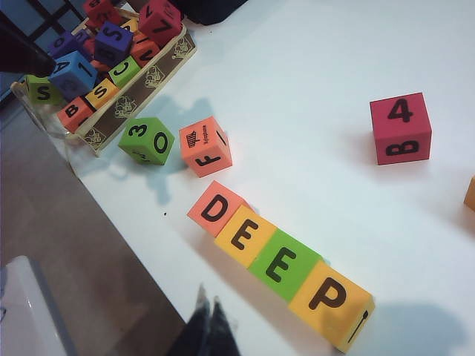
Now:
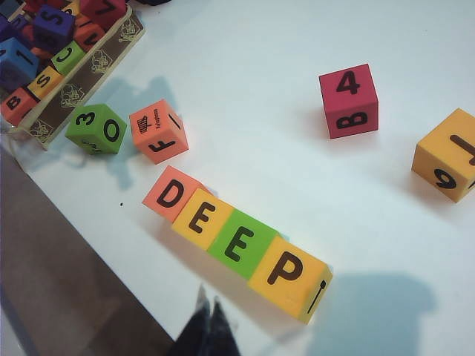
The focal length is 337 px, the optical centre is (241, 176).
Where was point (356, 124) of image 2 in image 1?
[407, 152]
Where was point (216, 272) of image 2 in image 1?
[254, 290]
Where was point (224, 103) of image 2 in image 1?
[270, 122]
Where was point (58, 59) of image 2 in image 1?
[115, 73]
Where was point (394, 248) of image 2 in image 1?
[442, 283]
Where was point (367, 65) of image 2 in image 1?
[420, 94]
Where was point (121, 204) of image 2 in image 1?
[164, 213]
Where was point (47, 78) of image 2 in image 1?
[104, 89]
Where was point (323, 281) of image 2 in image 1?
[366, 311]
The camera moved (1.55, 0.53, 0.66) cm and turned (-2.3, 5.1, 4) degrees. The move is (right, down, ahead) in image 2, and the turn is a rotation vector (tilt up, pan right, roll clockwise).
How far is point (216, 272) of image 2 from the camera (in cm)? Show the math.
In image 1: (254, 290)
Lens distortion: small
Corrected for the turn = (254, 290) rotated by (2.3, -5.1, -4) degrees = (231, 275)
Parallax in x = 231 − 216 = 15 px
Pixels from centre = 231 − 241 = -10 px
Depth = (focal length × move right − pixels from centre × move ahead) ÷ parallax = (337 × 1.55 − (-10) × 0.66) ÷ 15 = (522.35 − (-6.6)) ÷ 15 = 528.95 ÷ 15 = 35.3 cm
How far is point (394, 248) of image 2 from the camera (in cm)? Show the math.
In image 1: (442, 283)
Lens distortion: small
Corrected for the turn = (442, 283) rotated by (2.3, -5.1, -4) degrees = (407, 251)
Parallax in x = 407 − 394 = 13 px
Pixels from centre = 407 − 241 = 166 px
Depth = (focal length × move right − pixels from centre × move ahead) ÷ parallax = (337 × 1.55 − 166 × 0.66) ÷ 13 = (522.35 − 109.56) ÷ 13 = 412.79 ÷ 13 = 31.8 cm
